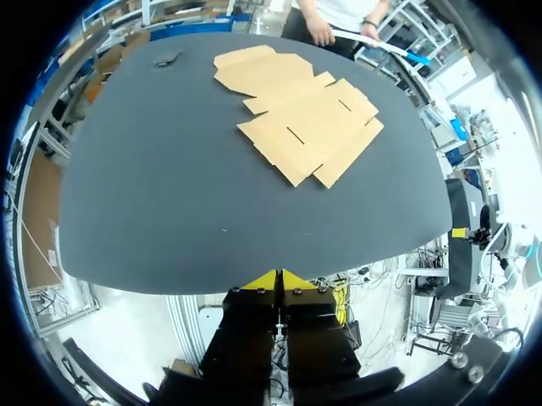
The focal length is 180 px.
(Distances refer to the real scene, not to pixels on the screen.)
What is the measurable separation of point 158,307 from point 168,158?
0.935 metres

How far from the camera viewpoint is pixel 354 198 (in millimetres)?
309

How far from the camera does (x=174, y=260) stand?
0.205m

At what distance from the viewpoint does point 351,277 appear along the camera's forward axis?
1061 mm

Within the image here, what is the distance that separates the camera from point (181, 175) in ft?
0.758

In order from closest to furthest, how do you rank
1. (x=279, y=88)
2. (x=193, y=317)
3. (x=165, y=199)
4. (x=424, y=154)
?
1. (x=165, y=199)
2. (x=279, y=88)
3. (x=424, y=154)
4. (x=193, y=317)

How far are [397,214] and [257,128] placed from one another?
0.344 meters

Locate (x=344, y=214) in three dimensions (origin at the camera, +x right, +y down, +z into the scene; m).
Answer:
(0.113, 0.010, 0.294)

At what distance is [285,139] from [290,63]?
27.7 centimetres

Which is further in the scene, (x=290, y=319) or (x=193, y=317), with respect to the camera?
(x=193, y=317)

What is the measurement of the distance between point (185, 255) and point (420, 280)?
1.823 m

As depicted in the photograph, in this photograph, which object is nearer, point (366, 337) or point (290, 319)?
point (290, 319)

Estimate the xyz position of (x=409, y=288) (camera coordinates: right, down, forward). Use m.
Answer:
(1.256, 0.761, 1.247)

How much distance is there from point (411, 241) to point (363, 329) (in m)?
1.170

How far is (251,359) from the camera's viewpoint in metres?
0.046

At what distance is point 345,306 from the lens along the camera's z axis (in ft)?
3.334

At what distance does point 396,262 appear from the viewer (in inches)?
49.16

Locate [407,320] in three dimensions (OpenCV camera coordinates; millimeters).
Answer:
(1292, 1115, 1167)

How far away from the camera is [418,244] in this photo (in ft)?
1.149

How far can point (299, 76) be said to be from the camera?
0.349 m

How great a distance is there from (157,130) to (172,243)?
19.2cm

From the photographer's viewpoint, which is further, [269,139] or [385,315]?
[385,315]

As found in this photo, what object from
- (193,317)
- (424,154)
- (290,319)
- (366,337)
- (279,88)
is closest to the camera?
(290,319)
